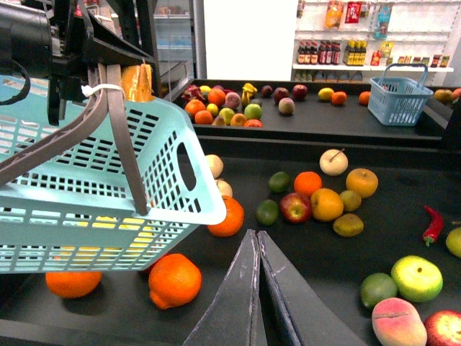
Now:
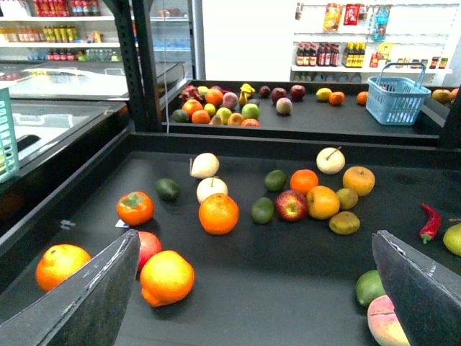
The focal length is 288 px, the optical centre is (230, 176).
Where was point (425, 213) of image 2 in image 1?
[427, 215]
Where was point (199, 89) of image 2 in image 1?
[201, 88]
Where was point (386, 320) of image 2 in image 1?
[391, 323]
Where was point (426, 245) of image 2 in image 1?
[429, 247]
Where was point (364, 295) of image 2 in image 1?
[369, 298]
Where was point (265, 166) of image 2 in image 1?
[268, 168]
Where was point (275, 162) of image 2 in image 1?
[278, 163]
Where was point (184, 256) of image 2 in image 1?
[190, 259]
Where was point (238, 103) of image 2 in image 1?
[240, 103]
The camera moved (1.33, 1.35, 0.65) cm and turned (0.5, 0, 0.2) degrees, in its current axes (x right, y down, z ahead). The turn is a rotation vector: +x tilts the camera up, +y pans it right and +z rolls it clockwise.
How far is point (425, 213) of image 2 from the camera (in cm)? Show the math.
In image 1: (427, 215)
Lens distortion: small
Without the rotation = (427, 215) rotated by (-0.5, 0, -0.2) degrees = (427, 217)
Parallax in y = 217 - 213 = 4 px, too small to triangulate
Estimated depth ≈ 80.1 cm
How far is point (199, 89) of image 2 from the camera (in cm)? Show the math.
In image 1: (201, 88)
Lens distortion: small
Without the rotation = (201, 88) rotated by (-0.5, 0, -0.2) degrees = (201, 91)
Parallax in x = 201 - 199 = 2 px, too small to triangulate
Estimated depth ≈ 185.0 cm
